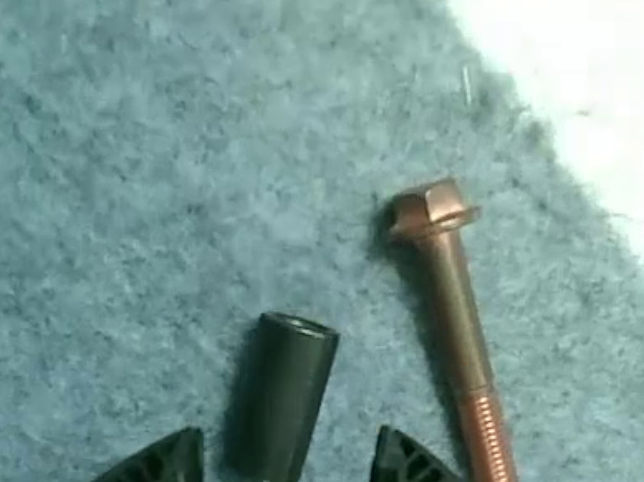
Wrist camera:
[request] Suppose a detector swapped the horizontal pixel positions of the short black cylindrical sleeve @ x=285, y=396 and the copper hex-head bolt @ x=459, y=347, with x growing rightward. Would the x-value it gives the copper hex-head bolt @ x=459, y=347 be too small or too large?
[reply] Too small.
[request] With x counting up from the image's left edge, would assigning the copper hex-head bolt @ x=459, y=347's x to the short black cylindrical sleeve @ x=285, y=396 by mistake give an x that is too small or too large?
[reply] Too large.
